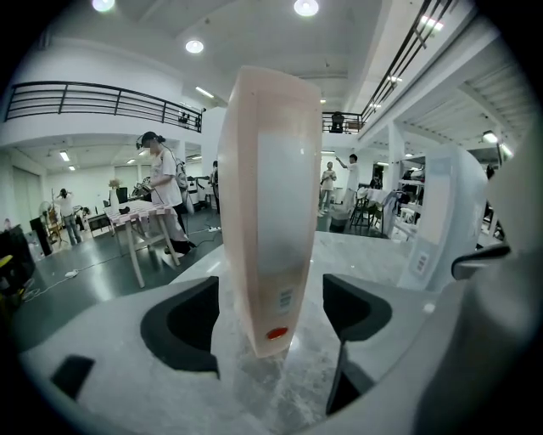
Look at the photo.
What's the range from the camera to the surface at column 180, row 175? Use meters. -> It's about 1.320 m away.
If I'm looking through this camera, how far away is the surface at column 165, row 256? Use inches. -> About 58.2 in.
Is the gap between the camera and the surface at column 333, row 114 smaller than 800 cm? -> yes
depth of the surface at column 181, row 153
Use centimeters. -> Roughly 350.2 cm.
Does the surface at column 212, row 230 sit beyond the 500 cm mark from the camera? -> no
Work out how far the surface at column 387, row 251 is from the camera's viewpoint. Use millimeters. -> Looks like 405 mm.
